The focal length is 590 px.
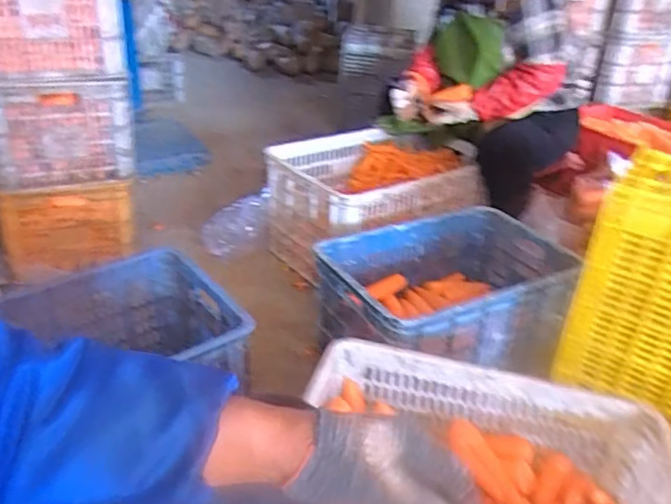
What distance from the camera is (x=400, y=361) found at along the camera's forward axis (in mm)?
973

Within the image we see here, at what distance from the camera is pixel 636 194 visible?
3.297 ft

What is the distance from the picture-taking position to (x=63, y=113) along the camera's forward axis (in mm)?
1470

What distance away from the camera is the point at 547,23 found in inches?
63.07

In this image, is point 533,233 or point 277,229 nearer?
point 533,233

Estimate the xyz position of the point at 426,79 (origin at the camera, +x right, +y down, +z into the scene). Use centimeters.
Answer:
(28.5, -53.9, 184.6)

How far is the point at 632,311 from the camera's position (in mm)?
1073

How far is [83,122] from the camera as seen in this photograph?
58.83 inches

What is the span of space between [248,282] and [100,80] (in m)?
0.652

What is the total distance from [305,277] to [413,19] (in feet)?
4.129

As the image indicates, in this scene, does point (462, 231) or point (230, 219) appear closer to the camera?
point (462, 231)

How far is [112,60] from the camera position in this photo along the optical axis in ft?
4.886

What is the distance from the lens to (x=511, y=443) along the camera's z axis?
0.974m

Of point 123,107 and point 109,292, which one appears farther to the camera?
point 123,107

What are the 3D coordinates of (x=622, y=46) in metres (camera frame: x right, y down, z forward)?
(1.185, -0.850, 2.427)

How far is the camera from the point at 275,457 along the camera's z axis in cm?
40.0

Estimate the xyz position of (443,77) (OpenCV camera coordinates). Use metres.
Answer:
(0.341, -0.550, 1.853)

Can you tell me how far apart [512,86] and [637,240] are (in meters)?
0.783

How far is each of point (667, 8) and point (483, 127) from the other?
1.228 m

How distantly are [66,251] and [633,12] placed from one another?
7.375 ft

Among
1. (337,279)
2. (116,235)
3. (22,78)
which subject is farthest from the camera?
(116,235)

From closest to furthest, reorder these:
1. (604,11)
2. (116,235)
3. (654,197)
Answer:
(654,197)
(116,235)
(604,11)

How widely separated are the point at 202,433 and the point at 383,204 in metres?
1.174
